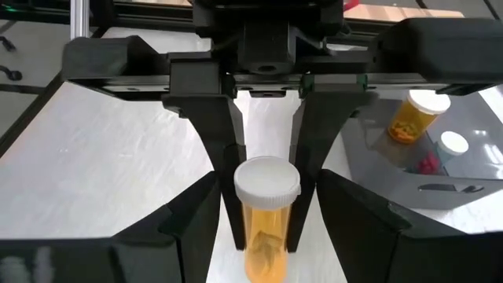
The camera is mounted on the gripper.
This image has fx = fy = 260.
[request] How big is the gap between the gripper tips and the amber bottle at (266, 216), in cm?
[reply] Approximately 1.4 centimeters.
